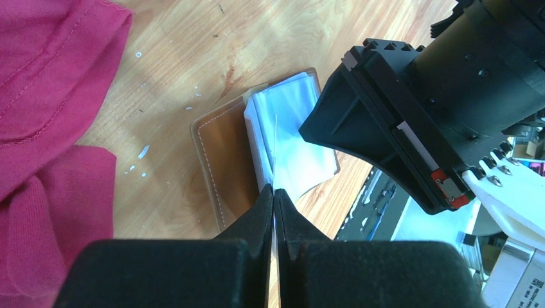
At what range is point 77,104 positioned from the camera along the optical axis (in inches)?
5.20

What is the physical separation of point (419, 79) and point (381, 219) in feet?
0.881

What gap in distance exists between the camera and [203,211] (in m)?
0.191

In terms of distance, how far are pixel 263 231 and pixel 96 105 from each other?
0.365 feet

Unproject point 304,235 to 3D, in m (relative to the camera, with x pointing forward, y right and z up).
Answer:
(0.083, 0.008, -0.023)

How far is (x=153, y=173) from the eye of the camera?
0.165 m

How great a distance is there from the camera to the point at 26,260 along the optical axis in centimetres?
8.7

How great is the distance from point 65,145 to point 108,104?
3.4 centimetres

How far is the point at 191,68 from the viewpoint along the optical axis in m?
0.174

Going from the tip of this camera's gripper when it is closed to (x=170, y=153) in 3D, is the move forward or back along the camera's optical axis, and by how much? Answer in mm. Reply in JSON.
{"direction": "forward", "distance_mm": 21}

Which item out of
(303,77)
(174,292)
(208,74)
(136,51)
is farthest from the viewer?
(303,77)

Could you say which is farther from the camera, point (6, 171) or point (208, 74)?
point (208, 74)

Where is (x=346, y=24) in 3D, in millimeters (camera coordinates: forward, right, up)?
(275, 68, 132)

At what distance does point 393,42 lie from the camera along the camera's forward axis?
160mm

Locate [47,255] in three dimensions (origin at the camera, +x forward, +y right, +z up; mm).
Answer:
(90, -76, -33)

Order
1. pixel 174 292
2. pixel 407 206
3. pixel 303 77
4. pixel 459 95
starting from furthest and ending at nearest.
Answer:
pixel 407 206
pixel 303 77
pixel 459 95
pixel 174 292

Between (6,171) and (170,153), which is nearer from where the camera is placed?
(6,171)

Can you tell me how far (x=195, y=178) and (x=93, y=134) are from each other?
2.52 inches

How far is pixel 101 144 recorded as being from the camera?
5.71 inches

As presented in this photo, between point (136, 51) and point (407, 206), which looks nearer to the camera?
point (136, 51)

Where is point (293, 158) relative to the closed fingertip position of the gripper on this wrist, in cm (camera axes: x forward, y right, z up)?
(7.8, 1.4, 1.7)

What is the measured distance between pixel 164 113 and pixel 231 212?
0.084 m

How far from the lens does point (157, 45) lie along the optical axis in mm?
158

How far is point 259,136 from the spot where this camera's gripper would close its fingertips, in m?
0.060

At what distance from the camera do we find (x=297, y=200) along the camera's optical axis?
0.239 metres

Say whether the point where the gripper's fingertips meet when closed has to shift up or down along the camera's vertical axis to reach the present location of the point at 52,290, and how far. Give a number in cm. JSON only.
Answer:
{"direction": "down", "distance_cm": 2.7}

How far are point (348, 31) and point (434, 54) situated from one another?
0.164 meters
